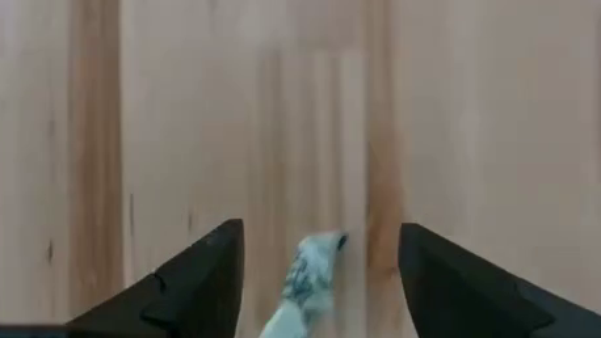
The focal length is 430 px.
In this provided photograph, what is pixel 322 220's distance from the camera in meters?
0.159

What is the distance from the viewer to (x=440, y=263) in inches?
3.23

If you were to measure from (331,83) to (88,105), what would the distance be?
0.087 meters

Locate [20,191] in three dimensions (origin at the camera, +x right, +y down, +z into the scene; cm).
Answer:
(-9.8, 0.8, 14.5)

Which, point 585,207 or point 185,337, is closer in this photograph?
point 185,337

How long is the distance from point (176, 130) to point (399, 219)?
0.089 m

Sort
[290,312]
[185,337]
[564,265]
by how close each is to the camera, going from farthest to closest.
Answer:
1. [564,265]
2. [290,312]
3. [185,337]

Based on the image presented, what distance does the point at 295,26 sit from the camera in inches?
6.16

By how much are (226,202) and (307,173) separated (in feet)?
0.104

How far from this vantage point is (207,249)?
88mm

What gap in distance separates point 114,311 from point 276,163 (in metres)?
0.098

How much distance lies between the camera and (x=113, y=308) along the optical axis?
0.064 m

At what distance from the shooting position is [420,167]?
0.536ft

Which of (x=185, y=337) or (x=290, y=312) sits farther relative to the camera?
(x=290, y=312)

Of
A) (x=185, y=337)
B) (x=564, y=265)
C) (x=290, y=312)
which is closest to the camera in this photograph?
(x=185, y=337)

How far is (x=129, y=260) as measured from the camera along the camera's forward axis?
15.0cm

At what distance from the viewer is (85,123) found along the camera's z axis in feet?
0.484

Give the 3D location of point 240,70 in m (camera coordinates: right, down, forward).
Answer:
(-0.022, -0.036, 0.154)

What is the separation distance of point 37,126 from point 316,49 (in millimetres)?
103

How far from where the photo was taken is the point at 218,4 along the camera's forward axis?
15.3cm

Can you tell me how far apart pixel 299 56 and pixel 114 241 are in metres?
0.094

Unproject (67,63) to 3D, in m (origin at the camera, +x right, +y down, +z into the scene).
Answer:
(-0.082, -0.037, 0.146)
